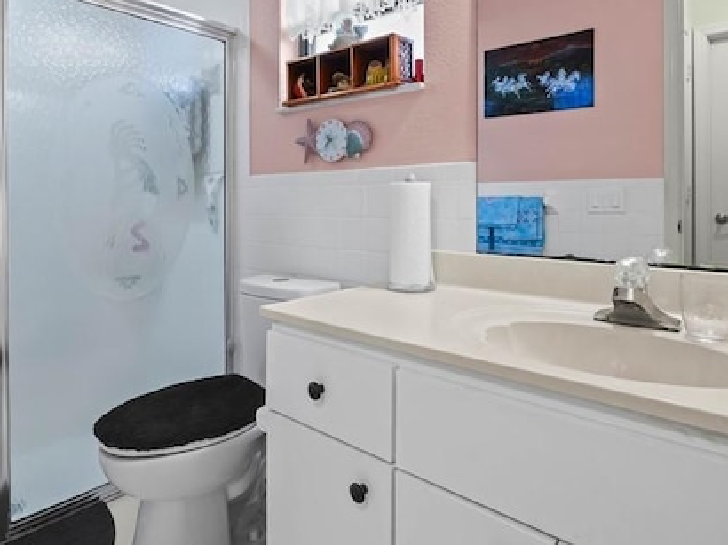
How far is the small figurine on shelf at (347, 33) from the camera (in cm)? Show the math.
Edges: (345, 17), (345, 48)
Actual span ~ 10.6 cm
Apparent span = 48 - 17 = 31 px
Focal length ~ 510 px
Depth = focal length * actual span / apparent span = 510 * 10.6 / 31 = 174.4 cm
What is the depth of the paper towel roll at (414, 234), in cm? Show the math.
Edges: (411, 176), (411, 292)
Actual span ~ 32.4 cm
Apparent span = 292 - 176 = 116 px
Depth = focal length * actual span / apparent span = 510 * 32.4 / 116 = 142.4 cm
